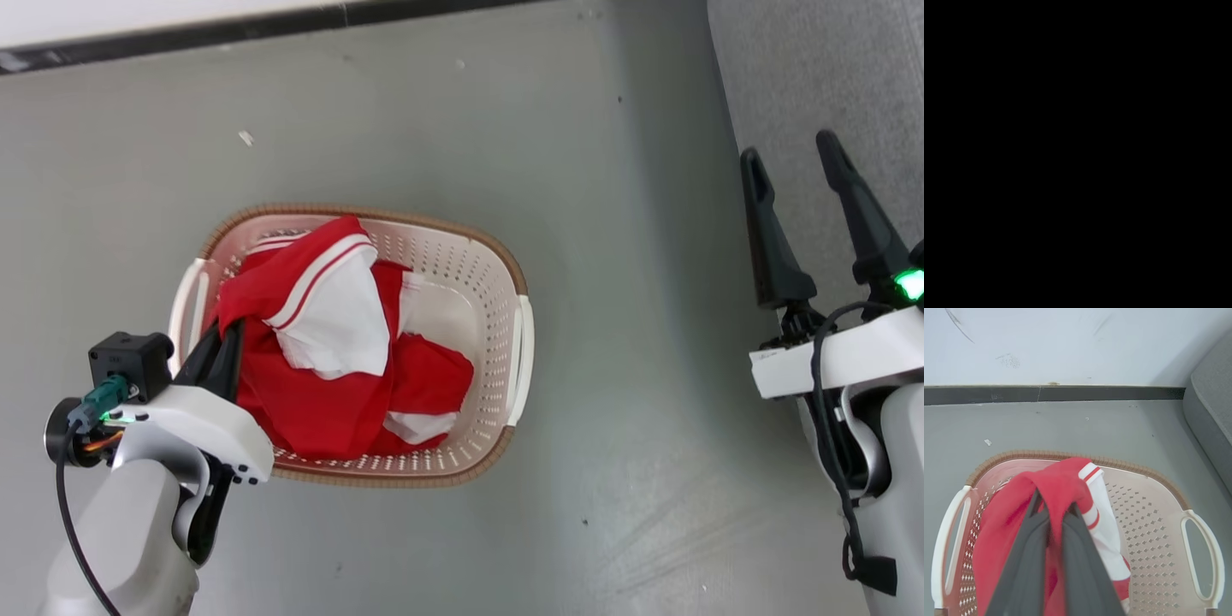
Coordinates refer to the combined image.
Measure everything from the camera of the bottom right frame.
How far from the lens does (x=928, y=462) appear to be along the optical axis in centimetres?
35.4

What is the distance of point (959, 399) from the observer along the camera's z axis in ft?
1.395

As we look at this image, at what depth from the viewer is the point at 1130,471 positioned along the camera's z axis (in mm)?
292

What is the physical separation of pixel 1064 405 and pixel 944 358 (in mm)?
279

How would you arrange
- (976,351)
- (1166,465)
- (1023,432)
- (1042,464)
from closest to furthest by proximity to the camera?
(1042,464) → (976,351) → (1023,432) → (1166,465)

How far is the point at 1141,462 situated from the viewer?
0.507m

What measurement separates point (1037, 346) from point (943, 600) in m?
0.402

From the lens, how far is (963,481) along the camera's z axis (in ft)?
1.178

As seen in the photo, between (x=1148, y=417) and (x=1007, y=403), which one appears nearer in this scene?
(x=1007, y=403)

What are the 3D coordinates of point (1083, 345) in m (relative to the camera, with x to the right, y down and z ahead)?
(0.011, -0.232, 0.412)

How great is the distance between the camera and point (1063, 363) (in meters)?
0.435

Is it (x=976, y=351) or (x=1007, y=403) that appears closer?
(x=976, y=351)

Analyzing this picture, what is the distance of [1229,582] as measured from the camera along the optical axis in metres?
0.427

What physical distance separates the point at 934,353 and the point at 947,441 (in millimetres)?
159

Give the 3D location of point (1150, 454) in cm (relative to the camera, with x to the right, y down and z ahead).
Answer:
(17.6, -1.8, 53.0)

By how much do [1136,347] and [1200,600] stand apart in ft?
1.484

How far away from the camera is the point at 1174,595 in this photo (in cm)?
27.0

